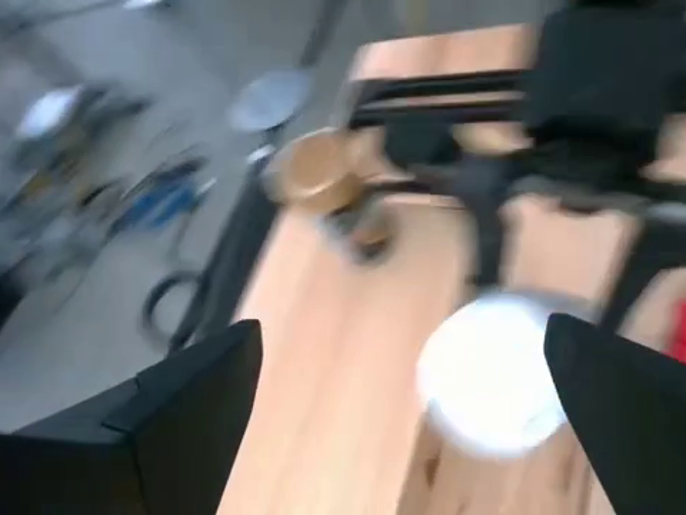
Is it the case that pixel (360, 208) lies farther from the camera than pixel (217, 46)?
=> No
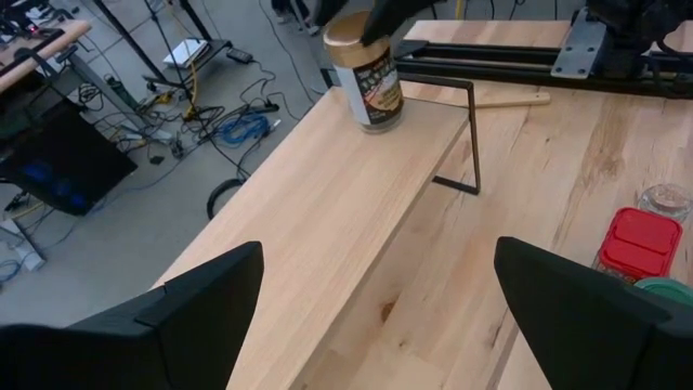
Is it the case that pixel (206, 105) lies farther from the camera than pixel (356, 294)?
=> Yes
